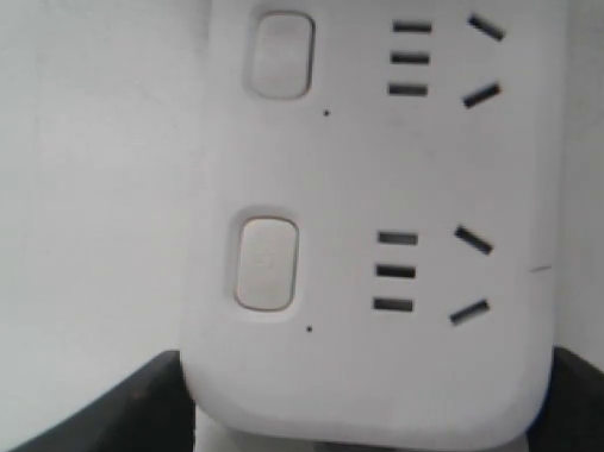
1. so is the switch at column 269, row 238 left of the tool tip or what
Yes
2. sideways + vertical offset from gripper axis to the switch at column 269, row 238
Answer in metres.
0.019 m to the left / 0.036 m up
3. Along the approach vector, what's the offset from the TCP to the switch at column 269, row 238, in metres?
0.006 m
